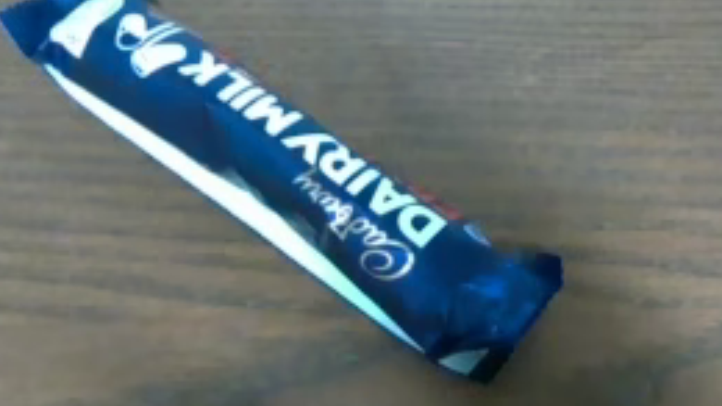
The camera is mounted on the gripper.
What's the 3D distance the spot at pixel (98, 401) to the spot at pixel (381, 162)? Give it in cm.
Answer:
Looks like 8.8 centimeters.
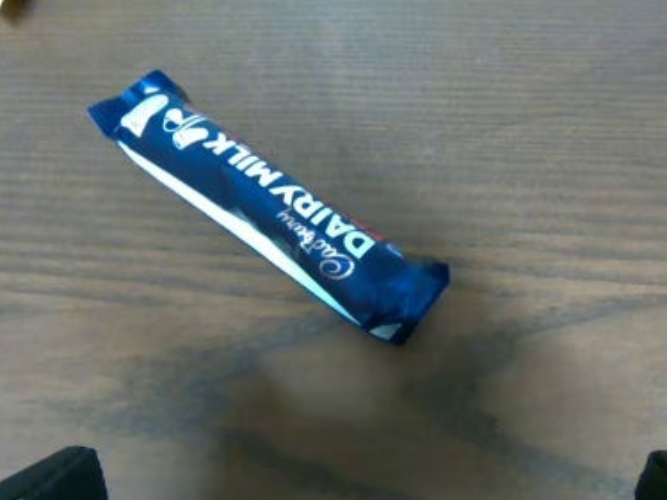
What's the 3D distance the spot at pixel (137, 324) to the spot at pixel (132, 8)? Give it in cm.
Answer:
Looks like 15.9 centimeters.
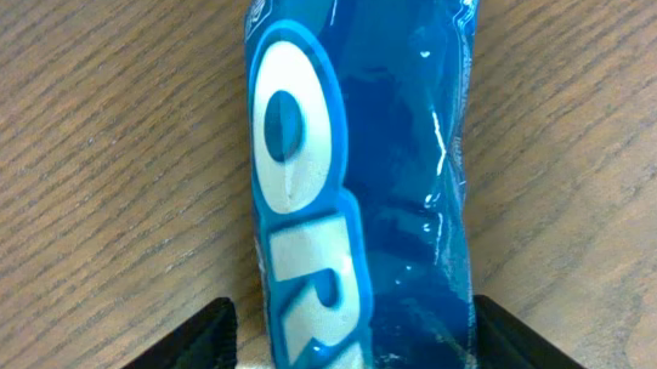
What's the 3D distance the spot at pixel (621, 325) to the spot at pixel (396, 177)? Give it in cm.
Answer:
Looks like 7.9 centimeters.
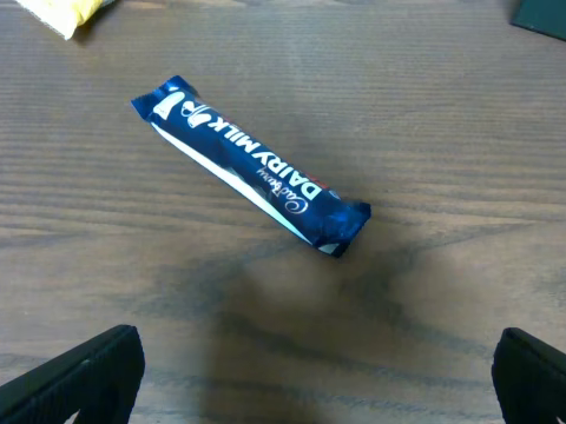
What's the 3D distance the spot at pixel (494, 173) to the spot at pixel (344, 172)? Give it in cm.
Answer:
Looks like 8.9 centimeters.
